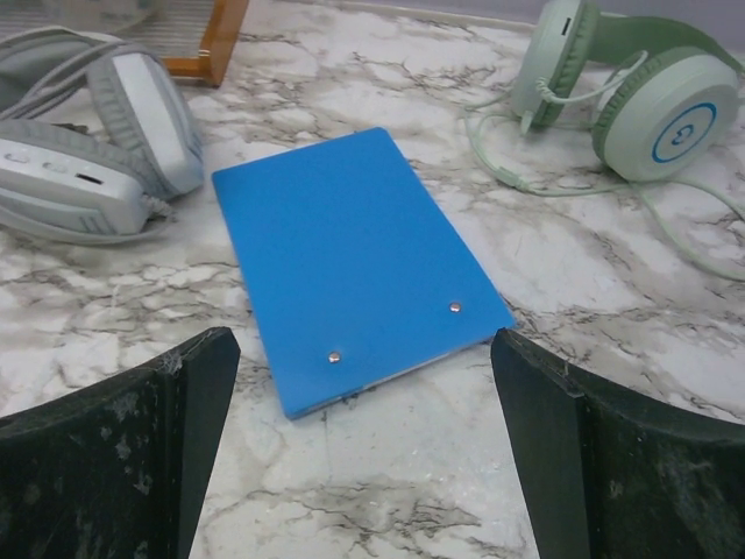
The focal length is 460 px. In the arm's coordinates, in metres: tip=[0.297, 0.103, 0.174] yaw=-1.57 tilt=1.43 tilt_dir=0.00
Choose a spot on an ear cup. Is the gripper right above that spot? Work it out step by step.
Ear cup: at (40, 134)
Going straight down, the gripper lands at: (365, 451)
Error right in the picture: about -0.205 m
Error up in the picture: about 0.168 m
Picture right, in the arm's axes = (cos(yaw), sin(yaw)) = (cos(-1.57), sin(-1.57)) = (0.001, -1.000)
Picture up, in the arm's axes = (-sin(yaw), cos(yaw)) = (1.000, 0.001)
Move = error right * picture right + error up * picture up = -0.205 * (0.001, -1.000) + 0.168 * (1.000, 0.001) = (0.168, 0.205) m
Target = tip + move = (0.297, 0.103) + (0.168, 0.205) = (0.465, 0.308) m
Length of the move = sqrt(0.168^2 + 0.205^2) = 0.265 m
Lined up (within 0.02 m)? 0.265 >= 0.02, so no
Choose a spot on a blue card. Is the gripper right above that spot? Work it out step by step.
Blue card: at (366, 284)
Going straight down, the gripper lands at: (365, 451)
Error right in the picture: about 0.000 m
Error up in the picture: about 0.109 m
Picture right, in the arm's axes = (cos(yaw), sin(yaw)) = (cos(-1.57), sin(-1.57)) = (0.001, -1.000)
Picture up, in the arm's axes = (-sin(yaw), cos(yaw)) = (1.000, 0.001)
Move = error right * picture right + error up * picture up = 0.000 * (0.001, -1.000) + 0.109 * (1.000, 0.001) = (0.109, 0.000) m
Target = tip + move = (0.297, 0.103) + (0.109, 0.000) = (0.406, 0.103) m
Length of the move = sqrt(0.109^2 + 0.000^2) = 0.109 m
Lined up (within 0.02 m)? 0.109 >= 0.02, so no
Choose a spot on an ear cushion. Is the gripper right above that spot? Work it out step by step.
Ear cushion: at (664, 61)
Going straight down, the gripper lands at: (365, 451)
Error right in the picture: about 0.215 m
Error up in the picture: about 0.246 m
Picture right, in the arm's axes = (cos(yaw), sin(yaw)) = (cos(-1.57), sin(-1.57)) = (0.001, -1.000)
Picture up, in the arm's axes = (-sin(yaw), cos(yaw)) = (1.000, 0.001)
Move = error right * picture right + error up * picture up = 0.215 * (0.001, -1.000) + 0.246 * (1.000, 0.001) = (0.246, -0.215) m
Target = tip + move = (0.297, 0.103) + (0.246, -0.215) = (0.543, -0.112) m
Length of the move = sqrt(0.246^2 + (-0.215)^2) = 0.327 m
Lined up (within 0.02 m)? 0.327 >= 0.02, so no
